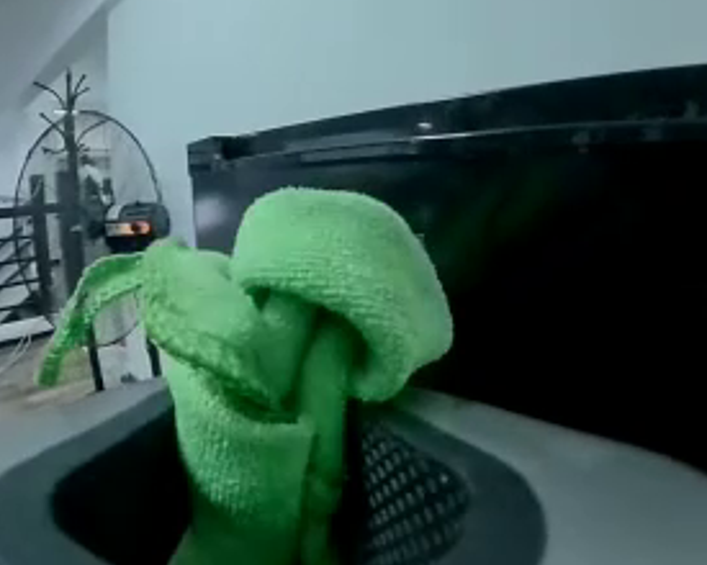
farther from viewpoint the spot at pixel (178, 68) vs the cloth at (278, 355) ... the spot at pixel (178, 68)
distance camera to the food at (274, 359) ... no food in this image
